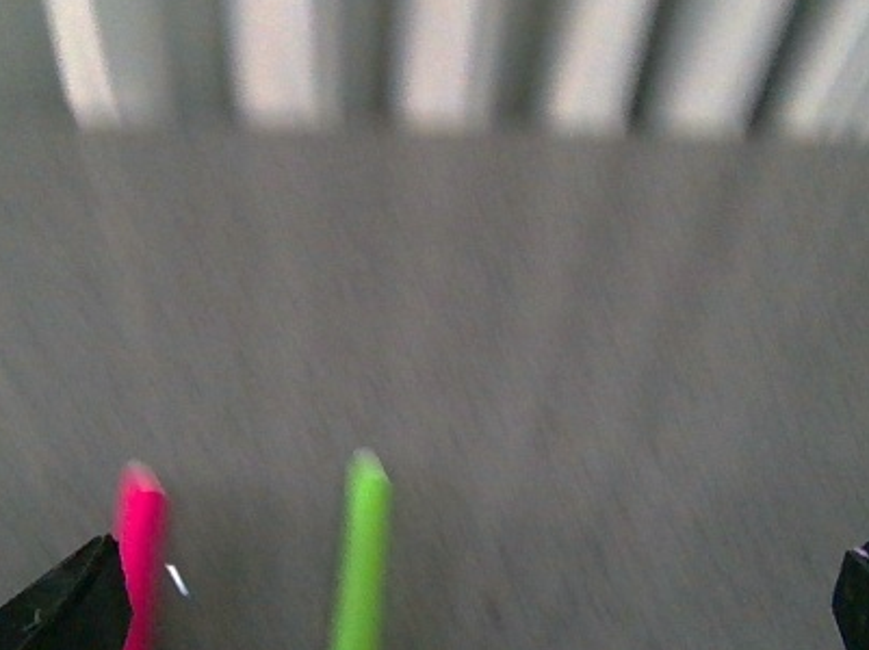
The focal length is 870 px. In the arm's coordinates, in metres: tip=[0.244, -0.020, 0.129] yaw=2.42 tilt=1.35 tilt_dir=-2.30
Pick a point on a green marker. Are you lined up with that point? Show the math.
Green marker: at (358, 612)
Where the gripper would land, going straight down: below the picture
Gap right in the picture ≈ -0.015 m
Gap up in the picture ≈ 0.124 m
Picture right, in the arm's axes = (cos(yaw), sin(yaw)) = (cos(2.42), sin(2.42)) = (-0.751, 0.661)
Picture up, in the arm's axes = (-sin(yaw), cos(yaw)) = (-0.661, -0.751)
Move = gap right · picture right + gap up · picture up = -0.015 · (-0.751, 0.661) + 0.124 · (-0.661, -0.751) = (-0.071, -0.103) m
New position = tip + move = (0.244, -0.020) + (-0.071, -0.103) = (0.173, -0.123) m
Length of the move = √((-0.071)² + (-0.103)²) = 0.125 m
Lined up (within 0.02 m)? 0.125 ≥ 0.02, so no
